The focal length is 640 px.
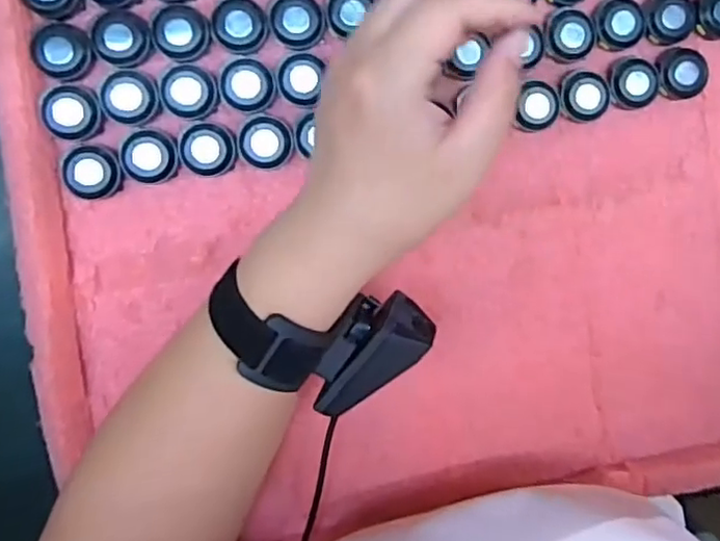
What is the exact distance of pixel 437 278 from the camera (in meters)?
0.38

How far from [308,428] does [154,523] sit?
0.10m

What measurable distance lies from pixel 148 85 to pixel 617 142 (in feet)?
0.88

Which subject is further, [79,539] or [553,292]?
[553,292]

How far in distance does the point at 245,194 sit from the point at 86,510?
16.9 centimetres

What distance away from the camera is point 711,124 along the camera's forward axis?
0.36m

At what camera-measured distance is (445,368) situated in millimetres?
387

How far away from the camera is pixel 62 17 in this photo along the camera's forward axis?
1.114 feet

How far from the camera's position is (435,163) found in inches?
9.44

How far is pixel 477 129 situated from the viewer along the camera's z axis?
240 mm

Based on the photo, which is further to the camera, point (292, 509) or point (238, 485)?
point (292, 509)

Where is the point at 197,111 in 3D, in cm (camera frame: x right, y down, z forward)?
(-8.5, -8.6, 34.6)

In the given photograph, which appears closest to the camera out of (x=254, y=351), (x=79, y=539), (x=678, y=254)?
(x=254, y=351)

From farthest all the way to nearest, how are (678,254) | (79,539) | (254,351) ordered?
(678,254) > (79,539) > (254,351)

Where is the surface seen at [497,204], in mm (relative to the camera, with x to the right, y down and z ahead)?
(81, -39, 370)

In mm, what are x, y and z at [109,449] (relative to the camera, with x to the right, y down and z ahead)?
(-115, 82, 327)

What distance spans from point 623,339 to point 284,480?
21.8cm

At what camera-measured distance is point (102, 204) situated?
0.36 m

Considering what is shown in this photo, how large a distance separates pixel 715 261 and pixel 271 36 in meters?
0.30

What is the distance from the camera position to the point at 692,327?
1.272ft

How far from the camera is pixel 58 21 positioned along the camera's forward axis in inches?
13.37

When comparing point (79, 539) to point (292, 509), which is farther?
point (292, 509)

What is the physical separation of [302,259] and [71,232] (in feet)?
0.53
